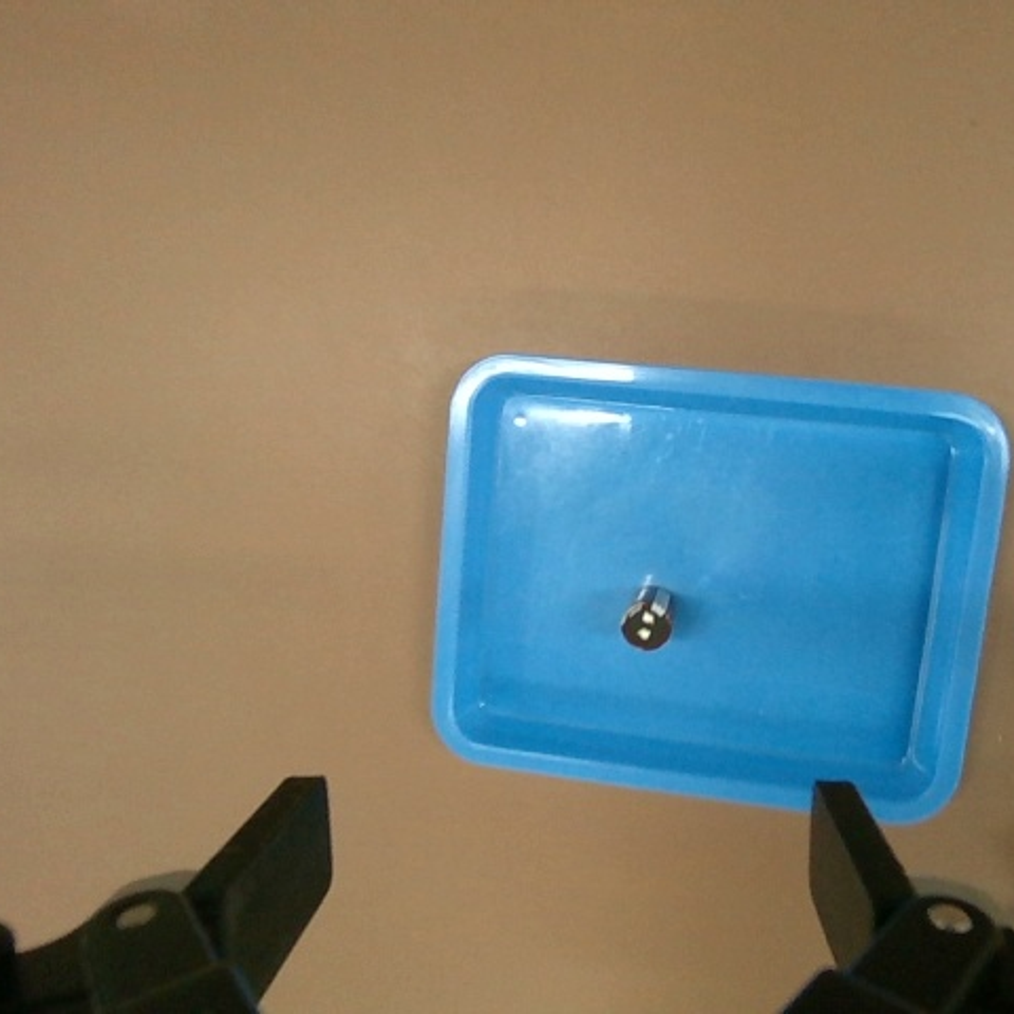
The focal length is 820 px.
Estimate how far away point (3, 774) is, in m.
0.604
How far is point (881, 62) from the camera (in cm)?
47.8
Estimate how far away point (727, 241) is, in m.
0.500
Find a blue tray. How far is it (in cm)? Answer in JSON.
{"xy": [814, 518], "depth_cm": 51.6}
